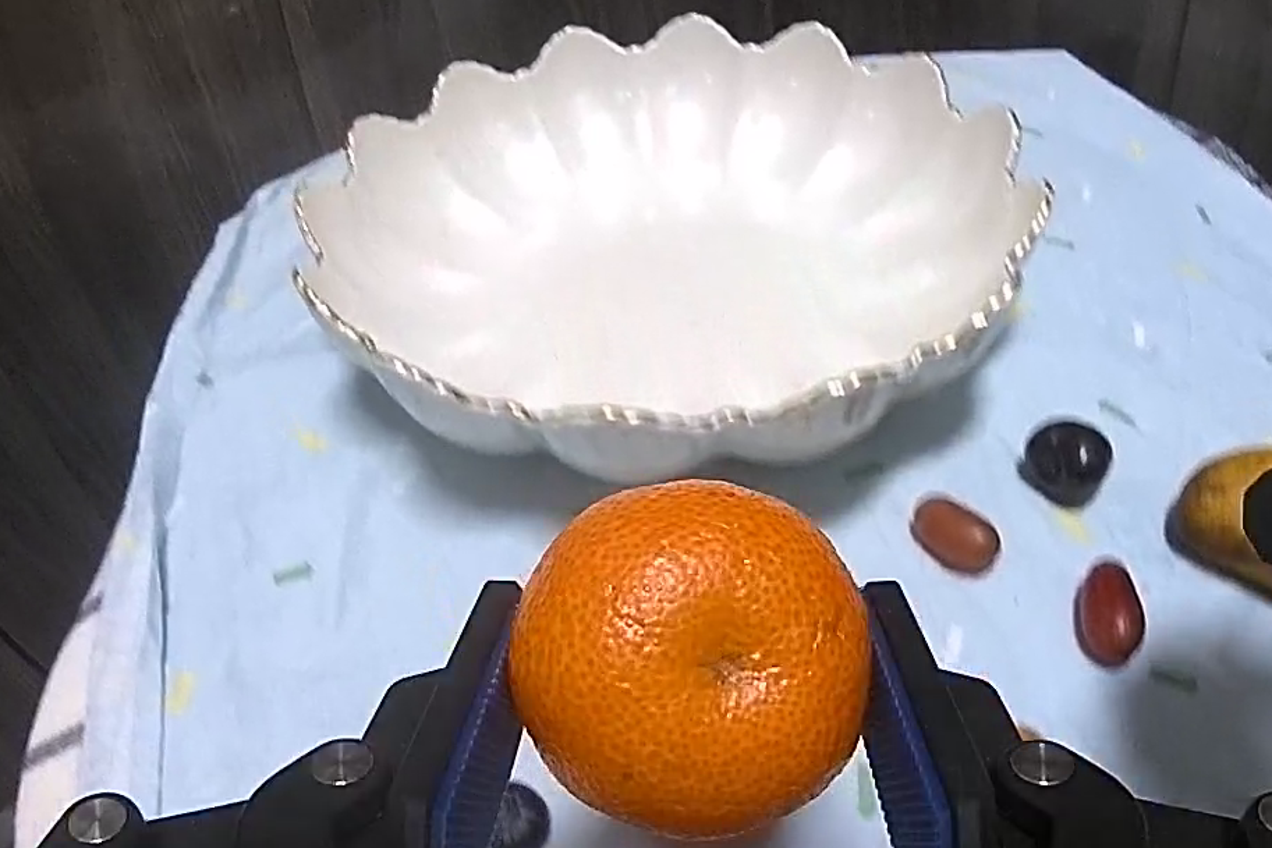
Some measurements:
A grasp on the dull orange fruit requires a jaw opening of about 0.043 metres.
From the viewpoint of this photo, the white scalloped bowl is 0.365 metres away.
Between the dull orange fruit at <687, 659> and the white scalloped bowl at <641, 263>, the distance is 0.287 metres.
